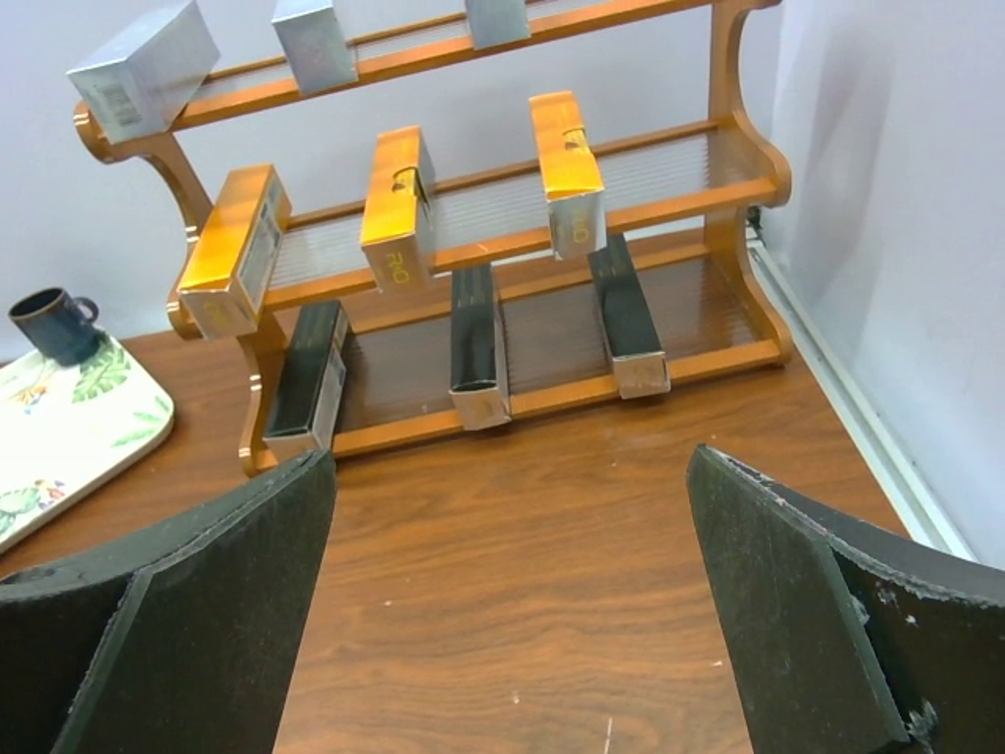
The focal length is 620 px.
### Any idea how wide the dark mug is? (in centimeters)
Around 10 centimetres.

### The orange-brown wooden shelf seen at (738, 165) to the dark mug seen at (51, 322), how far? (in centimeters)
Around 76 centimetres.

